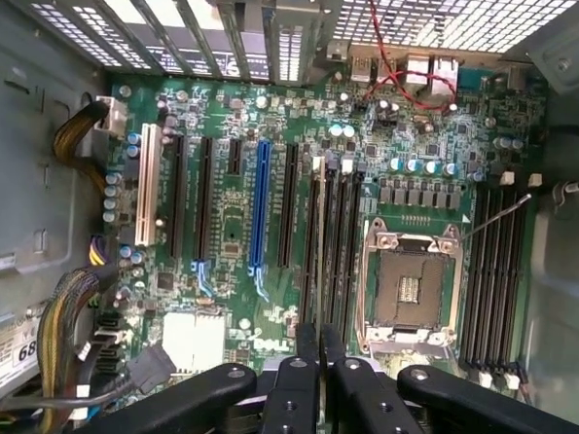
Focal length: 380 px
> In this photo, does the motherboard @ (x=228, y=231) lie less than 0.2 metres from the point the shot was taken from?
No
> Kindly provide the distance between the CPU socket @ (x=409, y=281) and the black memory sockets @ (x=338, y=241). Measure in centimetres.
Just about 6.2 centimetres.
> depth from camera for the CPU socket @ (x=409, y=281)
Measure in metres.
About 0.286 metres.
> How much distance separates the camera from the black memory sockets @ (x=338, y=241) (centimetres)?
It's roughly 28.2 centimetres from the lens.
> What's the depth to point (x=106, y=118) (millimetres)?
About 247 millimetres.
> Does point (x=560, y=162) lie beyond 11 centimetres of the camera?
Yes
